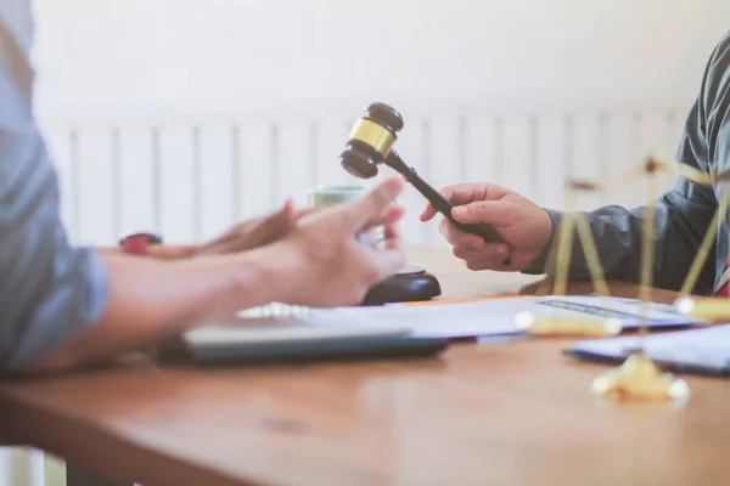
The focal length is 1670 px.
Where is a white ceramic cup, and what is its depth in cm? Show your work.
Location: (340, 198)
Endpoints: (316, 186), (383, 237)
Span in the image = sqrt((383 - 316)^2 + (237 - 186)^2) = 84 px
Actual span ≈ 8.4 cm
Depth = focal length * actual span / span in the image = 1670 * 8.4 / 84 = 167.0 cm
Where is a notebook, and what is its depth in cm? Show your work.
Location: (292, 342)
Endpoints: (158, 349), (443, 339)
Span in the image = sqrt((443 - 158)^2 + (349 - 339)^2) = 285 px
Actual span ≈ 22.1 cm
Depth = focal length * actual span / span in the image = 1670 * 22.1 / 285 = 129.5 cm
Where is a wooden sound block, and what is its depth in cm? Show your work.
Location: (404, 287)
Endpoints: (365, 295), (437, 281)
Span in the image = sqrt((437 - 365)^2 + (295 - 281)^2) = 73 px
Actual span ≈ 7.0 cm
Depth = focal length * actual span / span in the image = 1670 * 7.0 / 73 = 160.1 cm
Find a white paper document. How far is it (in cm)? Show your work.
Location: (505, 314)
Endpoints: (330, 310), (695, 321)
Span in the image = sqrt((695 - 330)^2 + (321 - 310)^2) = 365 px
Actual span ≈ 32.1 cm
Depth = focal length * actual span / span in the image = 1670 * 32.1 / 365 = 146.9 cm
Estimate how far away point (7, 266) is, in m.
1.197
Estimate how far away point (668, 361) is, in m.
1.273
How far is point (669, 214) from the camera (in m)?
1.954
